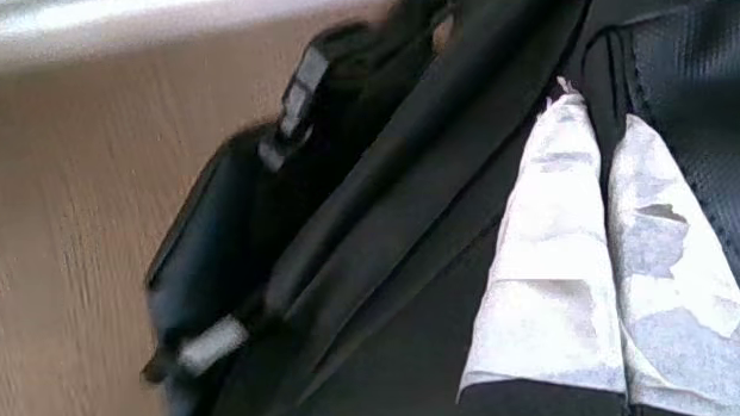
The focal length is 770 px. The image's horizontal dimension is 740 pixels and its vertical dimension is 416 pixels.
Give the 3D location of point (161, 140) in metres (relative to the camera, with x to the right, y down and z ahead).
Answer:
(-0.182, -0.062, 0.735)

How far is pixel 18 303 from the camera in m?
0.76

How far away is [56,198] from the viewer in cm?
75.6

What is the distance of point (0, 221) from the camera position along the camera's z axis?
2.503 ft

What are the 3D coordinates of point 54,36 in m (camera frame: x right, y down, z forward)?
(-0.229, -0.128, 0.616)

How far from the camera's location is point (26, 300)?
76.1 cm

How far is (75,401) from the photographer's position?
75.8 centimetres

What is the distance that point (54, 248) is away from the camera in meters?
0.76

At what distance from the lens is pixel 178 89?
28.94 inches

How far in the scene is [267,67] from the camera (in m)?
0.70

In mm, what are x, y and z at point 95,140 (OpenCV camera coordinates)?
(-240, -62, 744)

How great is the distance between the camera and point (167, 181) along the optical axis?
2.421ft
